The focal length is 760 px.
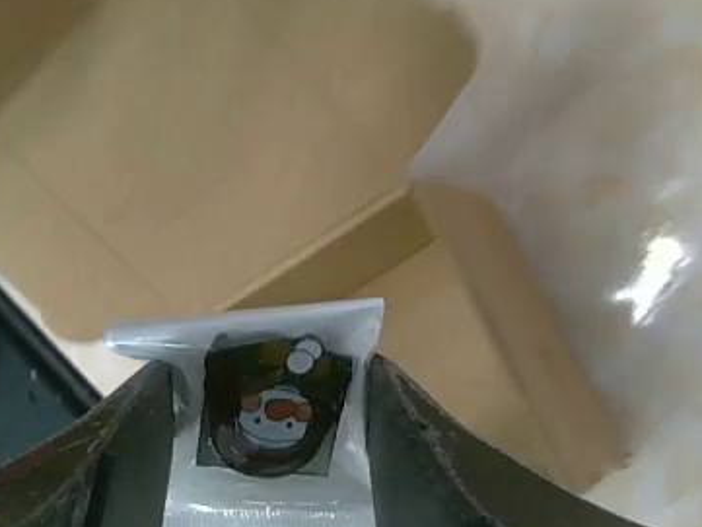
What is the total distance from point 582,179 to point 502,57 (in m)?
0.056

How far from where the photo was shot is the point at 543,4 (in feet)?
0.931

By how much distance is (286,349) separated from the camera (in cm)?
13.9

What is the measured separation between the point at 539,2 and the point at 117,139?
0.161 m

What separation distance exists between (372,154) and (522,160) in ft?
0.274

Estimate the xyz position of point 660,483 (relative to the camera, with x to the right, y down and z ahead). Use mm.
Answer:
(102, 73, 259)

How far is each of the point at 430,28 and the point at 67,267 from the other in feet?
0.486

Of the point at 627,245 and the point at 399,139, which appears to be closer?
the point at 399,139

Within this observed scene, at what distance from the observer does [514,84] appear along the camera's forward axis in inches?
11.32

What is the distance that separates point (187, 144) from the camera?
22.9 centimetres

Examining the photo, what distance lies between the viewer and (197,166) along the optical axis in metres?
0.232

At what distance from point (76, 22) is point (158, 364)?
11.6 centimetres

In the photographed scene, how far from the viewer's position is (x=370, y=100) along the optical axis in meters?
0.213

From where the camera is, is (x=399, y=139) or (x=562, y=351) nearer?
(x=399, y=139)

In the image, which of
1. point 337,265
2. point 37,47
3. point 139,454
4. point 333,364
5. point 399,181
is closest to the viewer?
point 139,454

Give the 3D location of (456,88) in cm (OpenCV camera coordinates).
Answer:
(2.8, -4.7, 20.7)

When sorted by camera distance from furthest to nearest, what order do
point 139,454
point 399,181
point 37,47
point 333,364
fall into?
point 399,181 → point 37,47 → point 333,364 → point 139,454

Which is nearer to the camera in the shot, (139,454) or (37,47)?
(139,454)

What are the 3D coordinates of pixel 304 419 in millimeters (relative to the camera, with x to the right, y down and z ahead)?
(-9, 29, 144)

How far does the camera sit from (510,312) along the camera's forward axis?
0.246 m

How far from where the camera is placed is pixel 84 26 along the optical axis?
8.14 inches

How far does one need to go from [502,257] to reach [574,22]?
0.089 meters

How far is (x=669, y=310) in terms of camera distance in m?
0.260
